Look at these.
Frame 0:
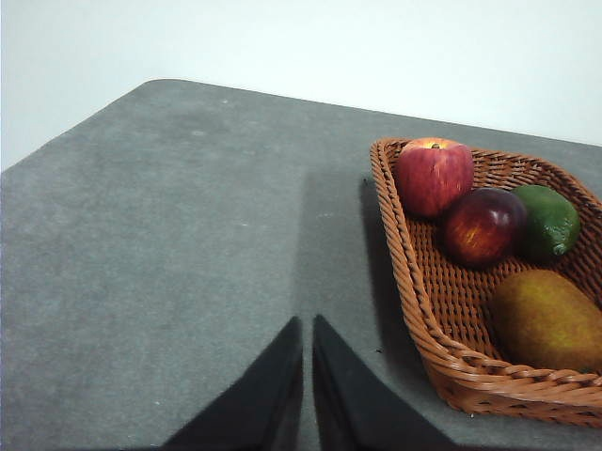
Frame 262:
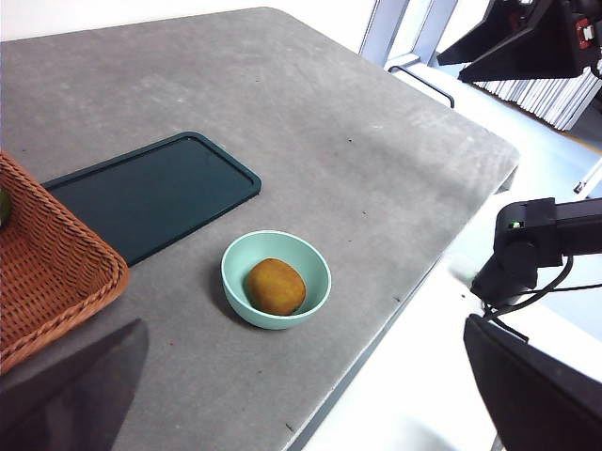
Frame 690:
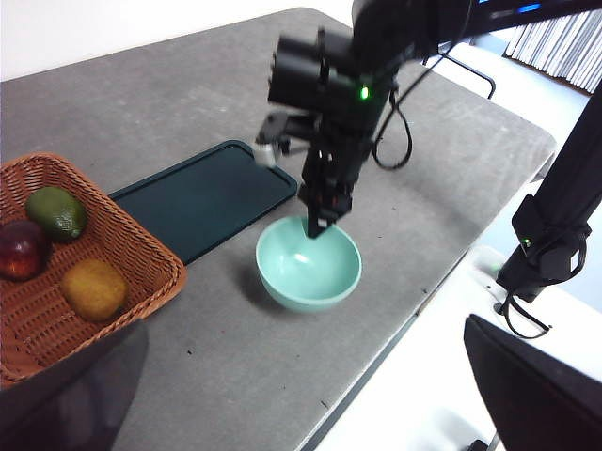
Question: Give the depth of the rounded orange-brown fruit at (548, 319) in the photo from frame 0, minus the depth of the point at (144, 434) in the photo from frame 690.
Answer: -0.159 m.

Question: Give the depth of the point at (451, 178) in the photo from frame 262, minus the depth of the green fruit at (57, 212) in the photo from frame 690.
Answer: 0.303 m.

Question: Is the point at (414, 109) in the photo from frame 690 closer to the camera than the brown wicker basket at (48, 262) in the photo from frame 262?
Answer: No.

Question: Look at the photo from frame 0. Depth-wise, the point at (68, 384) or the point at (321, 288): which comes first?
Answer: The point at (68, 384).

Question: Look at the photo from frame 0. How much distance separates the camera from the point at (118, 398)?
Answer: 0.218 m.

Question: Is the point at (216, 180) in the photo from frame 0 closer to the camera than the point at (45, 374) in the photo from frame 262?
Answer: No.

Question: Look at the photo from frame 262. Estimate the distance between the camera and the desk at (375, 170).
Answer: 0.752 m.

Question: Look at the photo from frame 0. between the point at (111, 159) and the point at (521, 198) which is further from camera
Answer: The point at (111, 159).

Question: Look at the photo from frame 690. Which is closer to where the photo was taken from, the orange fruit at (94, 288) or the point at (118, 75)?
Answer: The orange fruit at (94, 288).

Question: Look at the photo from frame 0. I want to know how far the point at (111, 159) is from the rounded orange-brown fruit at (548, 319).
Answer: 0.404 m.

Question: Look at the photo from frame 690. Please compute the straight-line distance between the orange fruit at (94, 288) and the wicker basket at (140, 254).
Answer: 0.067 m.

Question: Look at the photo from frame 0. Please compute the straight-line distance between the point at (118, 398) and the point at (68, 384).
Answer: 0.028 m.

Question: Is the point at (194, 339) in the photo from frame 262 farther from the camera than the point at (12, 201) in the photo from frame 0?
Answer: Yes.

